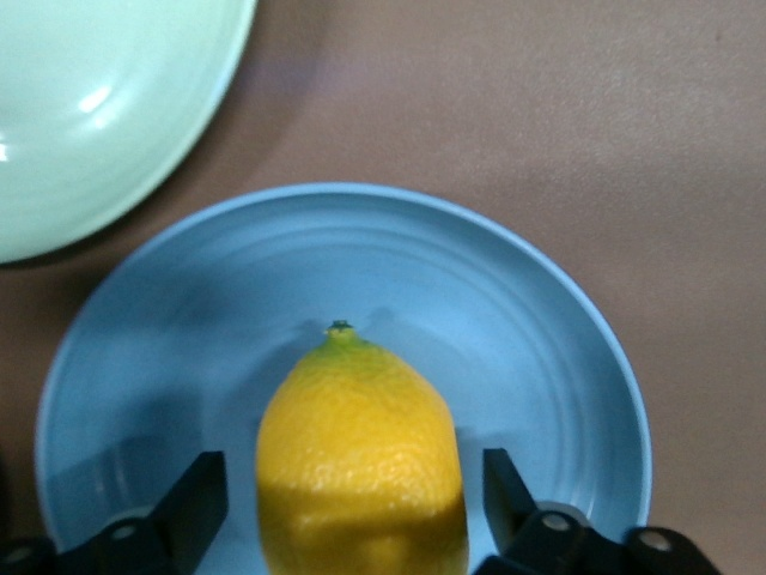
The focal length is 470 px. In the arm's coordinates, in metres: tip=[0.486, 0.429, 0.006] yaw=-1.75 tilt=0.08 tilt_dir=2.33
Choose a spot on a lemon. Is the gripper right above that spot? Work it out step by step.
Lemon: pixel (360, 482)
Where the gripper would land: (357, 446)
Offset right in the picture ~ 0.007 m
Offset up in the picture ~ 0.023 m (measured in the arm's xy plane; from this camera angle, the point appears below the landing spot)
Picture right, in the arm's axes = (cos(yaw), sin(yaw)) = (cos(-1.75), sin(-1.75)) = (-0.178, -0.984)
Picture up, in the arm's axes = (-sin(yaw), cos(yaw)) = (0.984, -0.178)
Move = offset right * picture right + offset up * picture up = 0.007 * (-0.178, -0.984) + 0.023 * (0.984, -0.178) = (0.021, -0.011) m
New position = tip + move = (0.486, 0.429) + (0.021, -0.011) = (0.507, 0.418) m
Distance to move = sqrt(0.021**2 + (-0.011)**2) = 0.024 m
Lined up (within 0.02 m)? 0.024 >= 0.02, so no
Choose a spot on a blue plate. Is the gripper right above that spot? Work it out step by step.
Blue plate: pixel (174, 358)
Where the gripper would land: (357, 446)
Offset right in the picture ~ -0.062 m
Offset up in the picture ~ 0.037 m
Picture right, in the arm's axes = (cos(yaw), sin(yaw)) = (cos(-1.75), sin(-1.75)) = (-0.178, -0.984)
Picture up, in the arm's axes = (-sin(yaw), cos(yaw)) = (0.984, -0.178)
Move = offset right * picture right + offset up * picture up = -0.062 * (-0.178, -0.984) + 0.037 * (0.984, -0.178) = (0.047, 0.054) m
New position = tip + move = (0.486, 0.429) + (0.047, 0.054) = (0.533, 0.483) m
Distance to move = sqrt(0.047**2 + 0.054**2) = 0.072 m
Lined up (within 0.02 m)? 0.072 >= 0.02, so no
